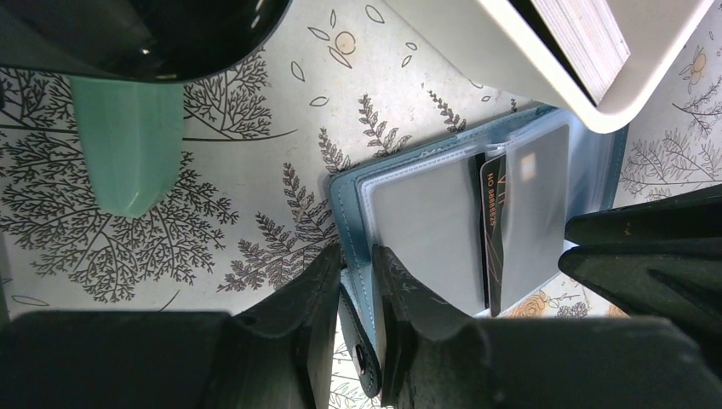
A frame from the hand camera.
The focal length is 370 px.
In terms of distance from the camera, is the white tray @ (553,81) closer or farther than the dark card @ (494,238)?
closer

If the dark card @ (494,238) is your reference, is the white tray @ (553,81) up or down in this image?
up

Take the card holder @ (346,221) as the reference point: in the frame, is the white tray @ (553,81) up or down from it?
up

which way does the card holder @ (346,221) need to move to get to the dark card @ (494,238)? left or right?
right

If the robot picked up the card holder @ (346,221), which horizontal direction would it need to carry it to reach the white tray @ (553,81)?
right

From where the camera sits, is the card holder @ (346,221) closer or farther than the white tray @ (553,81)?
farther

